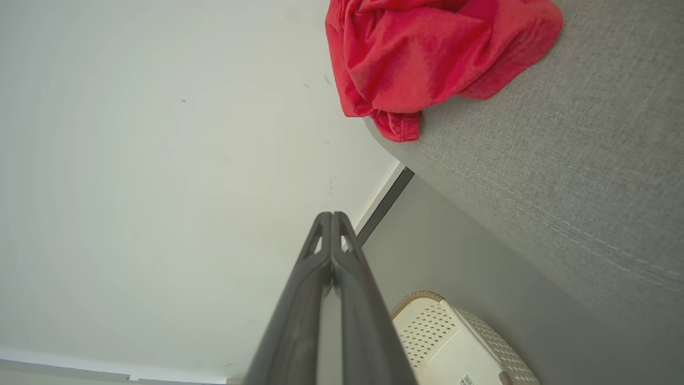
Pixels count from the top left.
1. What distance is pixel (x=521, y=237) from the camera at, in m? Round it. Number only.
0.19
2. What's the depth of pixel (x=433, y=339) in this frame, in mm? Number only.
513
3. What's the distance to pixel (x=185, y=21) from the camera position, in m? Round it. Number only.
0.46
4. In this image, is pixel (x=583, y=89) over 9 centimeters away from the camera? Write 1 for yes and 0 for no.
1
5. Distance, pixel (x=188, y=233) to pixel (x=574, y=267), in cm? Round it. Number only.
77
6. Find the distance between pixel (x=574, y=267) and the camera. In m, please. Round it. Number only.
0.16
